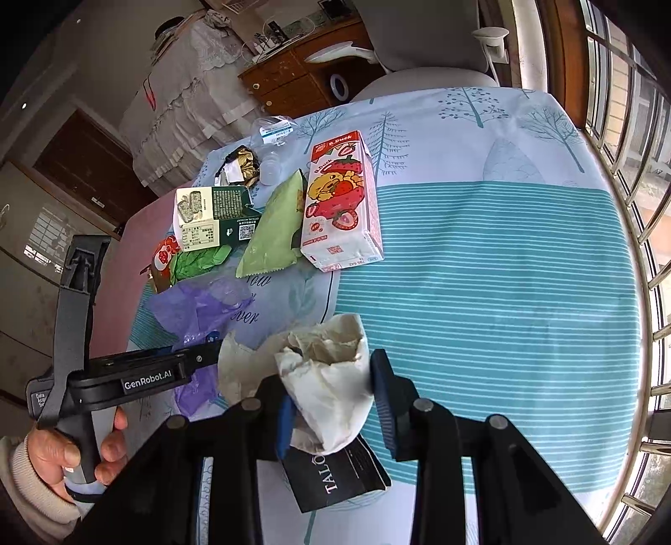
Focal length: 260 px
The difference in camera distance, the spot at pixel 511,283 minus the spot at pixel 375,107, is -0.15m.
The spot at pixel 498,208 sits 0.16m from the camera.
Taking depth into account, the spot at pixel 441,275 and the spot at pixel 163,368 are 0.18m apart.
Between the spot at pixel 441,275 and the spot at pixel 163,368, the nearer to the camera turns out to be the spot at pixel 163,368.
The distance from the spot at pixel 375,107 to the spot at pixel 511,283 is 0.29m.
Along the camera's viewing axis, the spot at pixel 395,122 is 0.25m out.
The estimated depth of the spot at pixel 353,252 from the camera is 0.18m.
